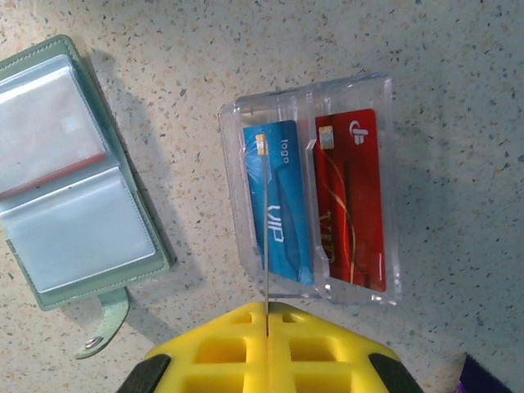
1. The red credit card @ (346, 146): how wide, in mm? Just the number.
28
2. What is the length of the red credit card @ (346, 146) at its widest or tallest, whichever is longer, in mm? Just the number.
80
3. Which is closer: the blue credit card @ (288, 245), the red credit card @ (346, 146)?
red credit card
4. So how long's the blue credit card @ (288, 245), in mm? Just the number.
84
